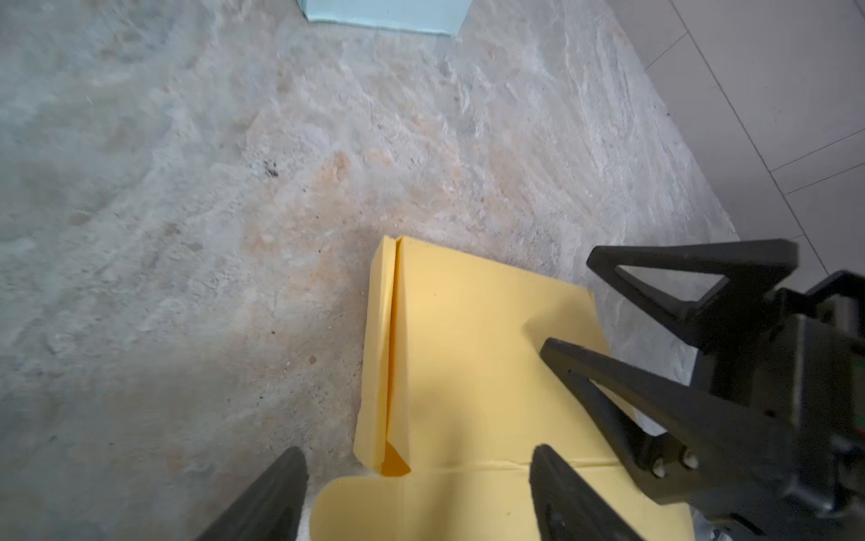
Sideways adjustment for the narrow strip at (x=380, y=356) in inches?
Left 0.6 inches

If the end effector travels 1 inch straight along where it's pointed, does it stop short of the narrow strip at (x=380, y=356)?
Yes

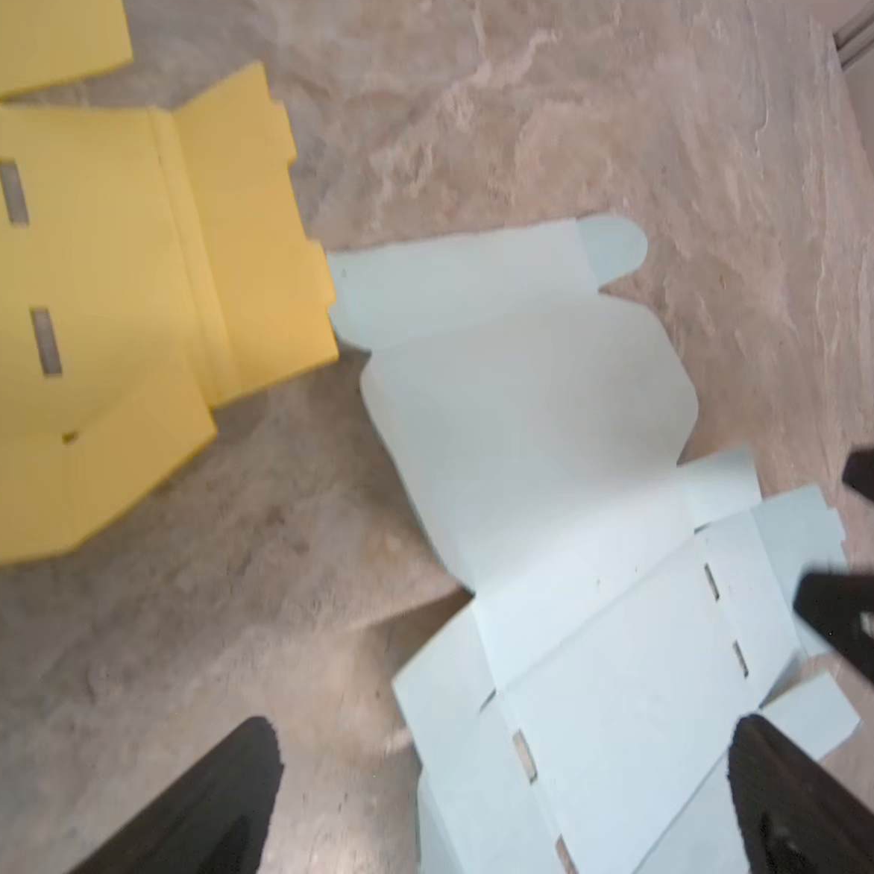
Sideways adjustment for the pale blue paper box at (x=540, y=443) in inches?
Right 0.8 inches

If the end effector travels 20 inches straight along where it's pointed, does it stop short of the pale blue paper box at (x=540, y=443)?
No

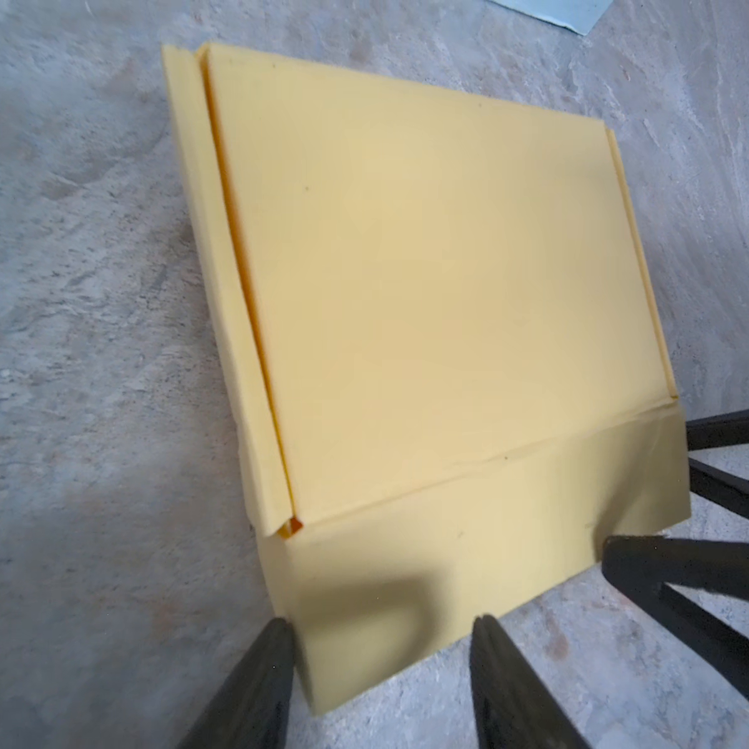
Sideways adjustment for the narrow side strip at (x=225, y=291) in inches?
Left 1.3 inches

If the end effector travels 3 inches straight along where it's pointed, does it stop short of the narrow side strip at (x=225, y=291)?
No

